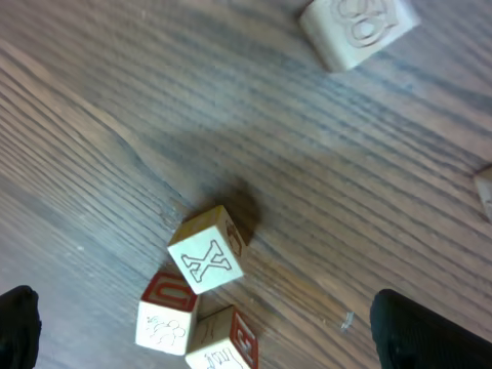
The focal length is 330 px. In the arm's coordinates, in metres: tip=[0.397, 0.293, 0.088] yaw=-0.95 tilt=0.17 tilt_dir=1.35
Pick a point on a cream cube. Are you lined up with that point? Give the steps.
Cream cube: at (207, 247)
Where the gripper would land: (232, 194)
Gap right in the image ≈ -0.010 m
Gap up in the image ≈ -0.017 m
Image right, in the arm's axes = (cos(yaw), sin(yaw)) = (cos(-0.95), sin(-0.95)) = (0.582, -0.813)
Image up, in the arm's axes = (-sin(yaw), cos(yaw)) = (0.813, 0.582)
Move = gap right × image right + gap up × image up = -0.010 × (0.582, -0.813) + (-0.017) × (0.813, 0.582) = (-0.020, -0.002) m
New position = tip + move = (0.397, 0.293) + (-0.020, -0.002) = (0.377, 0.291) m
Length of the move = √((-0.020)² + (-0.002)²) = 0.02010 m
Lined up (within 0.02 m)? 0.02010 ≥ 0.02, so no
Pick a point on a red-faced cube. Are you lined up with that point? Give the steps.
Red-faced cube: at (168, 301)
Where the gripper would land: (232, 194)
Gap right in the image ≈ -0.032 m
Gap up in the image ≈ -0.056 m
Image right, in the arm's axes = (cos(yaw), sin(yaw)) = (cos(-0.95), sin(-0.95)) = (0.582, -0.813)
Image up, in the arm's axes = (-sin(yaw), cos(yaw)) = (0.813, 0.582)
Move = gap right × image right + gap up × image up = -0.032 × (0.582, -0.813) + (-0.056) × (0.813, 0.582) = (-0.064, -0.007) m
New position = tip + move = (0.397, 0.293) + (-0.064, -0.007) = (0.333, 0.286) m
Length of the move = √((-0.064)² + (-0.007)²) = 0.064 m
Lined up (within 0.02 m)? 0.064 ≥ 0.02, so no
